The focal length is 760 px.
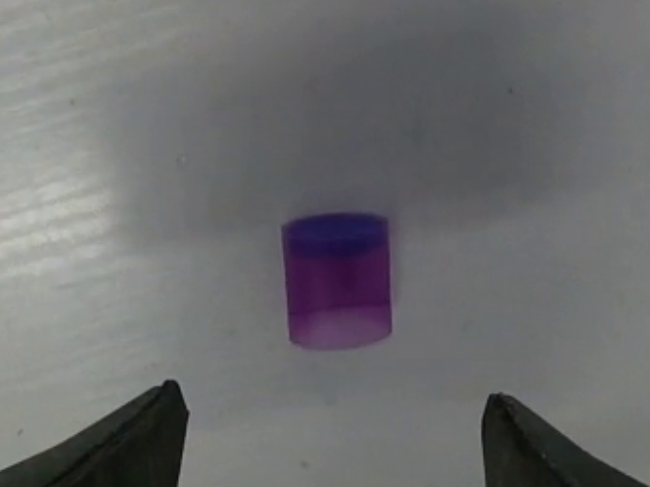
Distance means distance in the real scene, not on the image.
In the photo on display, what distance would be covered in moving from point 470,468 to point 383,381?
4.6 centimetres

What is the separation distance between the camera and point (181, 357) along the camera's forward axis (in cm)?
20.2

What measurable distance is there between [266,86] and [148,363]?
7.9 cm

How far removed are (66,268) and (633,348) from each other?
15.9 cm

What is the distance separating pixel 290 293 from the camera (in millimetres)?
186

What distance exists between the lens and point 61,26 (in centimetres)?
16.5

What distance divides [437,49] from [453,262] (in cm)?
5.5

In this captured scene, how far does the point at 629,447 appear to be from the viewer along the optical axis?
235mm

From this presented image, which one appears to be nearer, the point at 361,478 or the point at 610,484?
the point at 610,484

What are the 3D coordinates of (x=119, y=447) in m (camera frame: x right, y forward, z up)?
(-0.030, 0.109, -0.030)

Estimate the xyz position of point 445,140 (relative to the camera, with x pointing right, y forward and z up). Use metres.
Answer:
(0.029, 0.185, 0.025)

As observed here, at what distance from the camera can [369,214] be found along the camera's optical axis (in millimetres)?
190

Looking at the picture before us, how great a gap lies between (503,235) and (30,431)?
0.452 feet

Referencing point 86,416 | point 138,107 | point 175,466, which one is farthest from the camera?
point 86,416

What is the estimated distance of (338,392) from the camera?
21.2 centimetres

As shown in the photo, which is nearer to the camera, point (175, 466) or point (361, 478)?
point (175, 466)

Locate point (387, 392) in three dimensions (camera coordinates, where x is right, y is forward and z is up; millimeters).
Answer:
(18, 214, -43)

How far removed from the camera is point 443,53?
17.7 cm

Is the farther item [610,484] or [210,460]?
[210,460]

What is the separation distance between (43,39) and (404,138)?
0.268 ft

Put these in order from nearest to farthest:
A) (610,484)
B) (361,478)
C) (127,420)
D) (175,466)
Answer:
(610,484)
(127,420)
(175,466)
(361,478)

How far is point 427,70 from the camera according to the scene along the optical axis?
0.584 ft

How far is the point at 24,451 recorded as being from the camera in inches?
8.19
